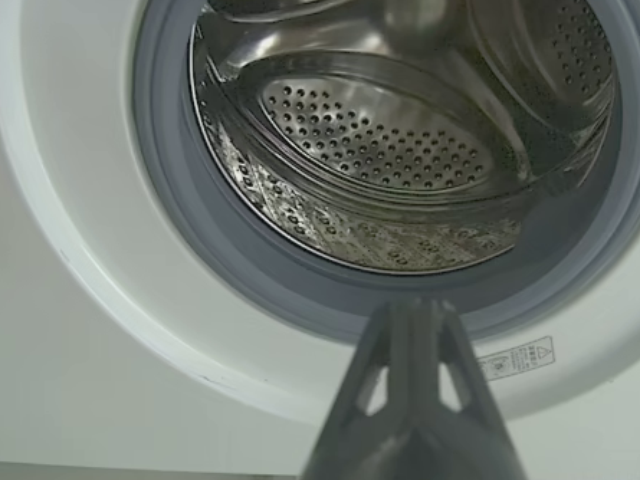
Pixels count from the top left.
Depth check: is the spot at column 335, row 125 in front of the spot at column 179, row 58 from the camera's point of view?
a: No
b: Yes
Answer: a
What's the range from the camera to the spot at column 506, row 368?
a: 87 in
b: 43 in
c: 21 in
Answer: c
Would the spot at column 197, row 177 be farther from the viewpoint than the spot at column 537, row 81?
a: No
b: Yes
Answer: a
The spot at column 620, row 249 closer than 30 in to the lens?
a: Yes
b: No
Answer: a
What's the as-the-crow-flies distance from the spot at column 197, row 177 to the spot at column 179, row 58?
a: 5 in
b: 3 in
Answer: b
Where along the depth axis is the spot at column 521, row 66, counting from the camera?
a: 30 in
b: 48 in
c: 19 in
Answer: a
